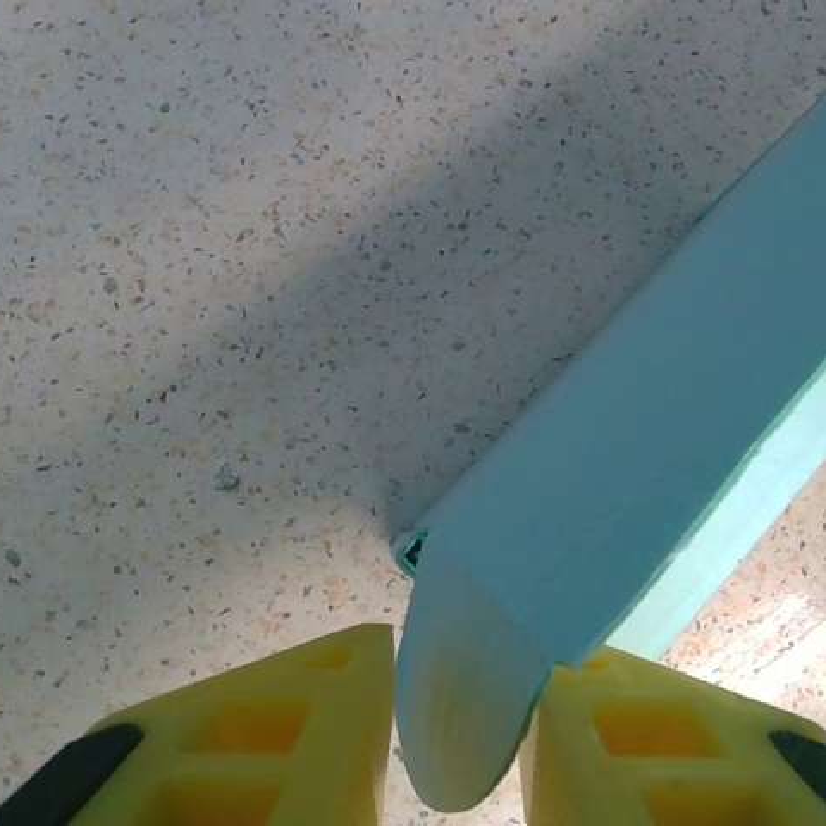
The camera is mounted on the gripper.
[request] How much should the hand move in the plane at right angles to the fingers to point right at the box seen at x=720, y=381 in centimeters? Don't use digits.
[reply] four centimetres to the right, three centimetres up
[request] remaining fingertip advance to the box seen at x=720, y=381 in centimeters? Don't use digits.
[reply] two centimetres
